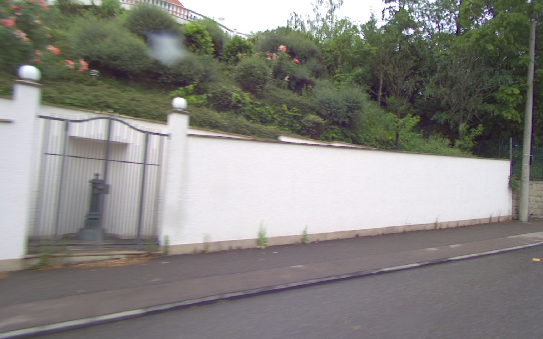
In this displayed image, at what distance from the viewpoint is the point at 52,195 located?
19.7 feet

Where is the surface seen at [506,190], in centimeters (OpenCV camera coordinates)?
(918, 80, 1371)

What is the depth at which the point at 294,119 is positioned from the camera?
1331 cm

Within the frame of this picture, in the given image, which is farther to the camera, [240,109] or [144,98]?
[240,109]

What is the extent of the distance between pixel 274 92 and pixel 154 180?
737 cm

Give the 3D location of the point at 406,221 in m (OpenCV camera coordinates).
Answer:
(4.07, 1.50, 10.55)

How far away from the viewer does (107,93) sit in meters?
8.15

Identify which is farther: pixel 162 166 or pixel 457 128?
pixel 457 128

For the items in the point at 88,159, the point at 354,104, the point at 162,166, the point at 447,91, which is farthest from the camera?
the point at 447,91

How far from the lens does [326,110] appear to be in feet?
44.7

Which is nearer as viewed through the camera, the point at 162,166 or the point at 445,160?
the point at 162,166

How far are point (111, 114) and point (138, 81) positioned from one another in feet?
16.6

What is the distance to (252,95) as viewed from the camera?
12553 millimetres

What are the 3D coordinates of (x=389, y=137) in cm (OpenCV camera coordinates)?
(512, -135, 1528)

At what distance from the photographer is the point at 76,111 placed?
618 cm

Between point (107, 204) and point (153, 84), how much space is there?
173 inches

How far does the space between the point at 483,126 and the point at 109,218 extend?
48.1ft

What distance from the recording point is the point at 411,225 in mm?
10639

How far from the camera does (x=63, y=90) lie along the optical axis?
24.9ft

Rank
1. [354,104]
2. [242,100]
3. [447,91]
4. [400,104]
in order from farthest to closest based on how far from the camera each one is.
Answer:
[400,104]
[447,91]
[354,104]
[242,100]

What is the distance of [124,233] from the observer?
807cm

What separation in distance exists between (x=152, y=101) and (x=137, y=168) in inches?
66.2

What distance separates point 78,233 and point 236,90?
6244 mm
